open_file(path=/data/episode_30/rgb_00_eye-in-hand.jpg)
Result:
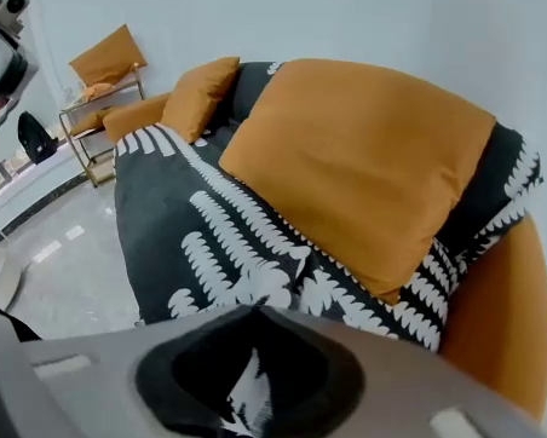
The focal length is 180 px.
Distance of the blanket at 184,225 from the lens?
The depth is 379 mm.
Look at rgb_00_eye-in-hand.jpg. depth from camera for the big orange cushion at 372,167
It's 280 mm away.
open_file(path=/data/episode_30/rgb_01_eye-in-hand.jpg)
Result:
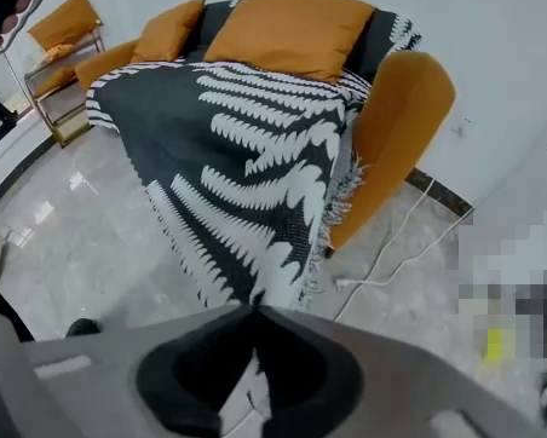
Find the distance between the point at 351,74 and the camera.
Close to 493 mm.
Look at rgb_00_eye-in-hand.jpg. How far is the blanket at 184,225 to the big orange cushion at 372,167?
It's about 389 mm.
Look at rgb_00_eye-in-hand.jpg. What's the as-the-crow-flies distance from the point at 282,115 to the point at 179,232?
It comes to 354 mm.
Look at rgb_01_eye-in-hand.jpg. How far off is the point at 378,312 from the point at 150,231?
Estimated: 777 mm.
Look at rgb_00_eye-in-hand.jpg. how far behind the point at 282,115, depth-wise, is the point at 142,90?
Estimated 746 mm.
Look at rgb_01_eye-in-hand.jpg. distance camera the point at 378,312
Roughly 500 mm.
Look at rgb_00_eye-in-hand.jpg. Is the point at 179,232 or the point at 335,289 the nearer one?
The point at 335,289, I think.
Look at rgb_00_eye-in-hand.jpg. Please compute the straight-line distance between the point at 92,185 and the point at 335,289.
I get 1808 mm.
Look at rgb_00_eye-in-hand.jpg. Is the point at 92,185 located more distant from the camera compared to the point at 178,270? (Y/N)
Y
